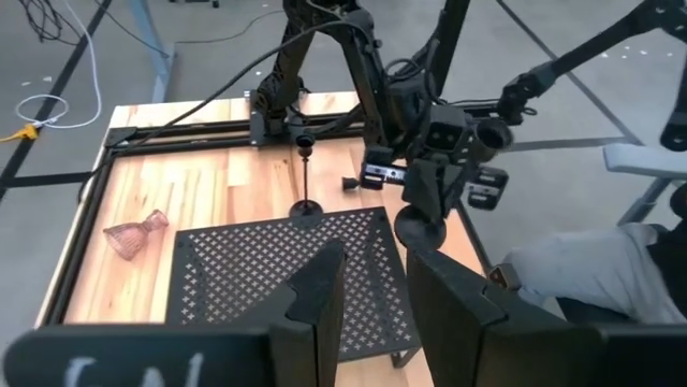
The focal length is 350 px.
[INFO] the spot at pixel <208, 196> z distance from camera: 72.0 centimetres
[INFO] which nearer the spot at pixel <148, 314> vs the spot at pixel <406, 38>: the spot at pixel <148, 314>
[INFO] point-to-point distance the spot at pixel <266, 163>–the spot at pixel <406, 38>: 254.2 centimetres
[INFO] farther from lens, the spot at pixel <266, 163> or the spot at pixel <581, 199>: the spot at pixel <581, 199>
